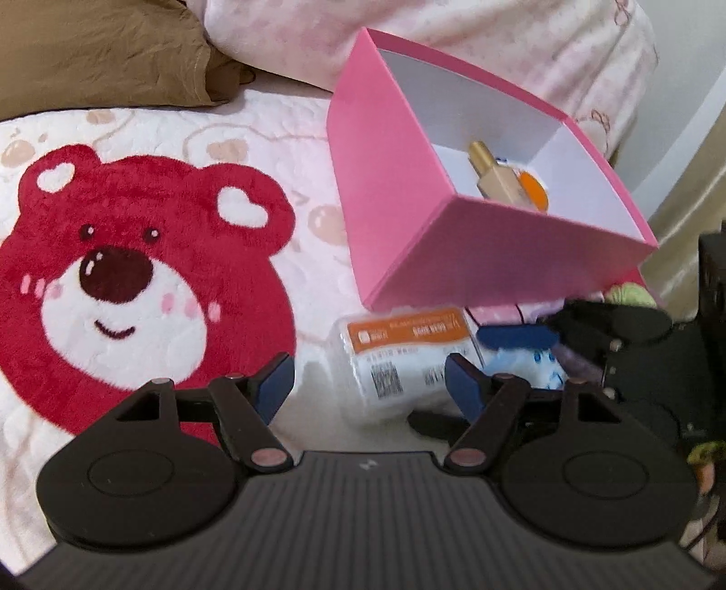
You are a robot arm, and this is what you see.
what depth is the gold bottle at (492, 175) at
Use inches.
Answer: approx. 12.5 in
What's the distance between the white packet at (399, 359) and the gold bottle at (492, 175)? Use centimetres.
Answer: approx. 23.4 cm
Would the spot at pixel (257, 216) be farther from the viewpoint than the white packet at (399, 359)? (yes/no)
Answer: yes
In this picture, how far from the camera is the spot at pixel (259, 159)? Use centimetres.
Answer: approx. 25.2 cm
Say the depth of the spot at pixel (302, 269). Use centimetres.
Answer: approx. 21.9 cm
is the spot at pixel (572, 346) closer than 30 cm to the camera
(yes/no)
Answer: yes
